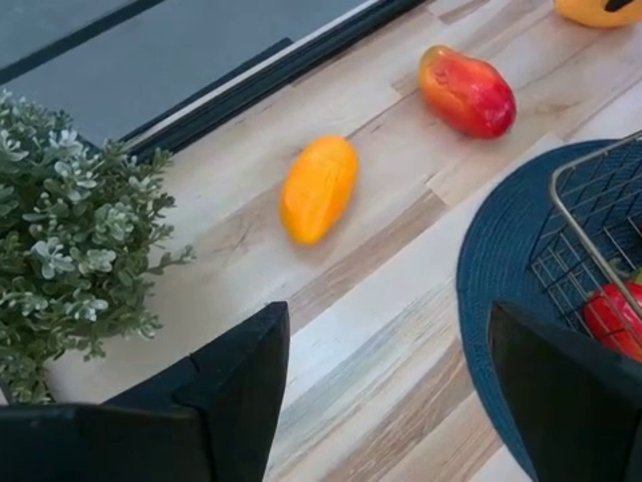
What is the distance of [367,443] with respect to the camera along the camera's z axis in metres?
0.340

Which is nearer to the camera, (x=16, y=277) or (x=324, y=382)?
(x=16, y=277)

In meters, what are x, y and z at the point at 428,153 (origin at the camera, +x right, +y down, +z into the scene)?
(0.112, -0.091, 0.445)

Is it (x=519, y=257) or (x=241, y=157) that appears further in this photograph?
(x=241, y=157)

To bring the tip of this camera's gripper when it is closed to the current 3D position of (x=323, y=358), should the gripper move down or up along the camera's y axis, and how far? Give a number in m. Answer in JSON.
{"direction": "down", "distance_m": 0.079}

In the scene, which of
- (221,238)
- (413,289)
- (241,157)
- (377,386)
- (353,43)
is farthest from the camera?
(353,43)

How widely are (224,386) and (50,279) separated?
0.696 feet

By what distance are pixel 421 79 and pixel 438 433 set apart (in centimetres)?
33.8

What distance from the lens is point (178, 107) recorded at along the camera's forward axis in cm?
48.8

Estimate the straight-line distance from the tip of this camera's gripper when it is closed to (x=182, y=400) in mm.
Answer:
60

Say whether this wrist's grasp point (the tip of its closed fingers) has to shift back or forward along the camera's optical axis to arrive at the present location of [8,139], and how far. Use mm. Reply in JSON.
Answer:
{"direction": "forward", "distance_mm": 110}

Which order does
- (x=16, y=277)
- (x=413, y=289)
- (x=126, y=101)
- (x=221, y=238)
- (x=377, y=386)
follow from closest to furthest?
1. (x=16, y=277)
2. (x=377, y=386)
3. (x=413, y=289)
4. (x=221, y=238)
5. (x=126, y=101)

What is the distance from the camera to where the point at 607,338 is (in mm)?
320

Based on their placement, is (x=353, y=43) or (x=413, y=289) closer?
(x=413, y=289)

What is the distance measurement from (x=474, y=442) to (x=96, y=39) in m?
1.956

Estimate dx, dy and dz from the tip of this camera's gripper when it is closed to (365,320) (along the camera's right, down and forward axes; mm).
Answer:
(23, 50, 271)

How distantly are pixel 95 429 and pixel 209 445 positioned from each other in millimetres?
26

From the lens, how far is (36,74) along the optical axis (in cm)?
167.6

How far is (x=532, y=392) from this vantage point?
0.268 feet

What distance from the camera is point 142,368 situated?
14.72 inches

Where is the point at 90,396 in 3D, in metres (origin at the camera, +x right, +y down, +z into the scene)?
(-0.191, 0.129, 0.367)

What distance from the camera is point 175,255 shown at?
1.354 ft

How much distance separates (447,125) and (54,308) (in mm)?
390

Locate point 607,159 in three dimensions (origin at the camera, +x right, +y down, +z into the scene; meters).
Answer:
(0.298, -0.084, 0.429)

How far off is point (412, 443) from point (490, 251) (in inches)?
7.26

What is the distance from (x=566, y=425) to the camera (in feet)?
0.233

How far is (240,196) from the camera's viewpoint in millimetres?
435
